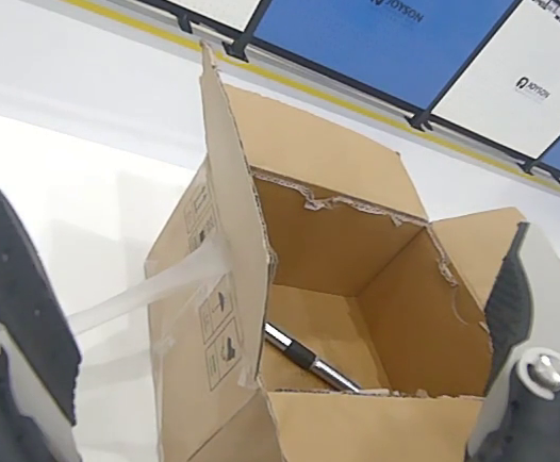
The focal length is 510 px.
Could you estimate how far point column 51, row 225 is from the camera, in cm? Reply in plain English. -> It's about 52.8 centimetres away.
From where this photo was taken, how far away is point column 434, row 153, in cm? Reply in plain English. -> I'd estimate 330.1 centimetres.
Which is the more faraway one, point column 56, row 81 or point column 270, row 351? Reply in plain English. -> I think point column 56, row 81.
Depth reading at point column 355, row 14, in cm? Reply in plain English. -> Roughly 276.0 centimetres.
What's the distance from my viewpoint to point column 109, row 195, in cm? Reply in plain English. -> Around 60.0 centimetres.
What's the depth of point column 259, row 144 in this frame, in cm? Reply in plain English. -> Looks like 52.4 centimetres.
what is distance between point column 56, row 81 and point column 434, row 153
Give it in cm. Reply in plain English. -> Around 237.0 centimetres.
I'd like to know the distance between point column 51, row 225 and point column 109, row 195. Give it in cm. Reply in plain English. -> Best guess: 8.9 centimetres.
